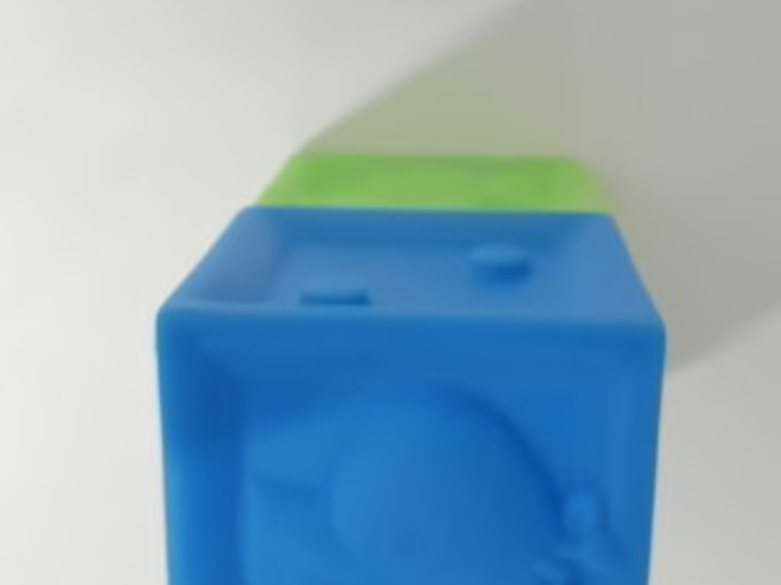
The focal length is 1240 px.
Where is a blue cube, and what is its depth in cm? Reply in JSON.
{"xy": [411, 399], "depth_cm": 13.7}
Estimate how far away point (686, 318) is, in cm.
23.9
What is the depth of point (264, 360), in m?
0.133
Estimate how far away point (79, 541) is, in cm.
25.5
